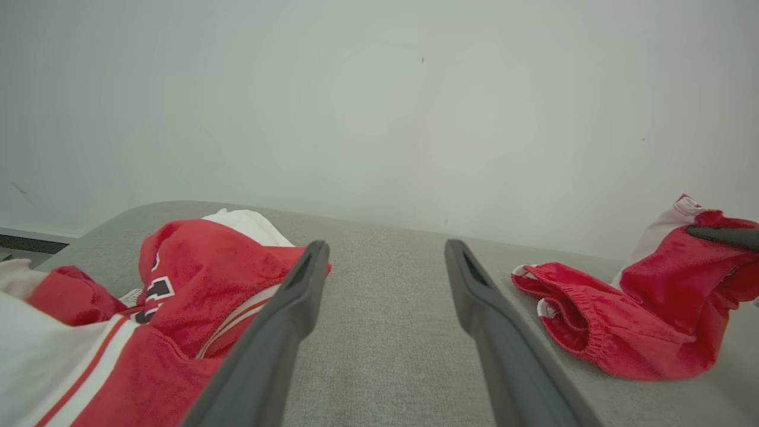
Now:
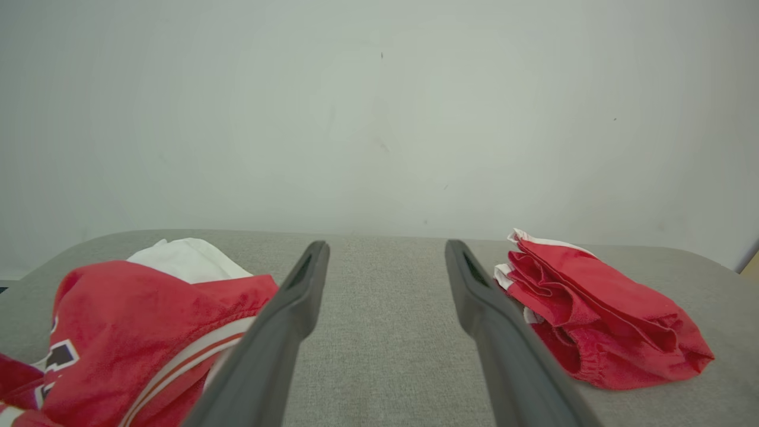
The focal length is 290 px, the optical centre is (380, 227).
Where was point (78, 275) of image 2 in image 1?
[175, 226]
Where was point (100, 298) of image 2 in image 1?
[196, 245]
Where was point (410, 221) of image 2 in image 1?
[432, 219]
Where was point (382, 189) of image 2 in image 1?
[409, 186]
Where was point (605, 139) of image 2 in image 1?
[633, 157]
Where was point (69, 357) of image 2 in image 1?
[166, 290]
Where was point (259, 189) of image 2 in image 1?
[294, 175]
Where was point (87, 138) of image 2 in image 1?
[144, 113]
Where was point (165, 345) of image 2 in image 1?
[242, 290]
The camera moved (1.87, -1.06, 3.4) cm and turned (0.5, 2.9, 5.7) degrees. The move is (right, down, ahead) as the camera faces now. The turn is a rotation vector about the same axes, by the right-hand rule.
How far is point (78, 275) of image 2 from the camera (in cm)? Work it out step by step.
Match in image 1: (175, 226)
Lens distortion: too large to triangulate
Estimated depth ≈ 15.1 cm
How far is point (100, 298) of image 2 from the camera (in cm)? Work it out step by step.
Match in image 1: (196, 245)
Lens distortion: too large to triangulate
Estimated depth ≈ 13.9 cm
